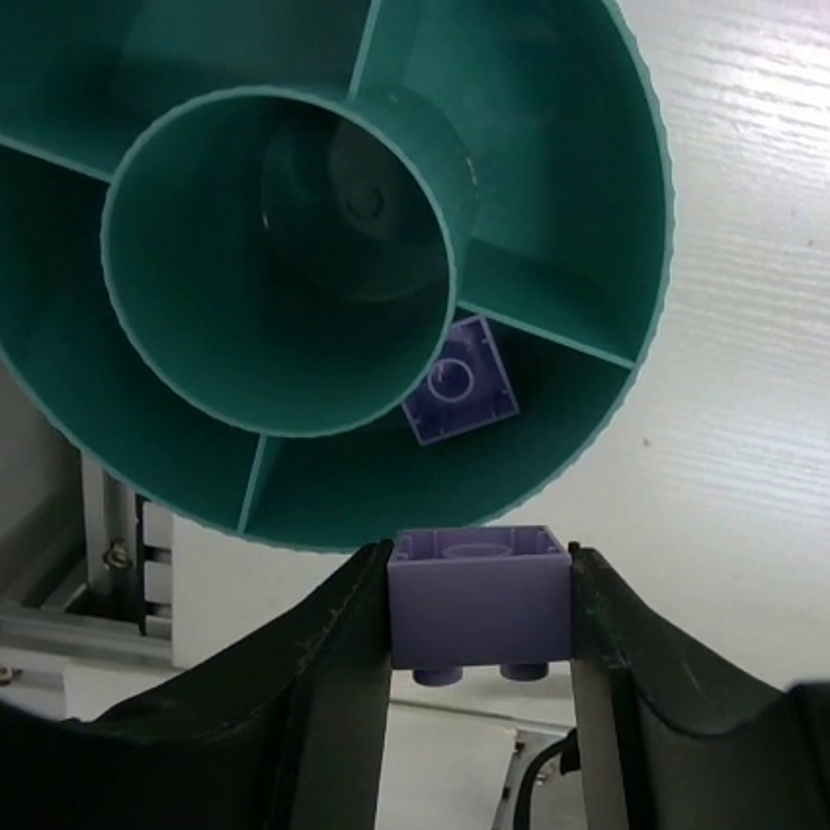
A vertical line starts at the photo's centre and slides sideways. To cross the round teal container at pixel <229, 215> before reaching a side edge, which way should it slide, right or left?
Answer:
left
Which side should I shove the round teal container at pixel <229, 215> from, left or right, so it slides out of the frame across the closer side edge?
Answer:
right
